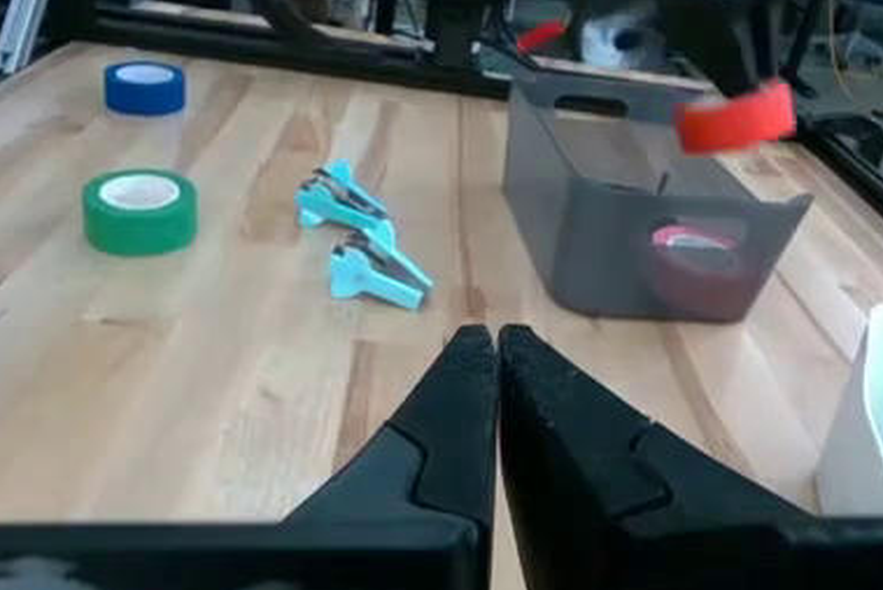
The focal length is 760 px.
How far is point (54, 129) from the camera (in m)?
0.543
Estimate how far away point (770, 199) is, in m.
0.605
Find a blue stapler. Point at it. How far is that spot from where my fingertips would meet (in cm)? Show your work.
Where the fingertips would meet: pixel (511, 372), depth ≈ 10.9 cm
Blue stapler: pixel (373, 269), depth ≈ 41.1 cm
Ahead = object depth - fingertip depth = 41.1 - 10.9 = 30.2 cm
Right of the fingertips ≈ -4.5 cm
Down from the fingertips ≈ -0.4 cm
Distance = √(ahead² + right² + down²) = √(30.2² + (-4.5)² + (-0.4)²) = 30.5 cm
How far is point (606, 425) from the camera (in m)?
0.074
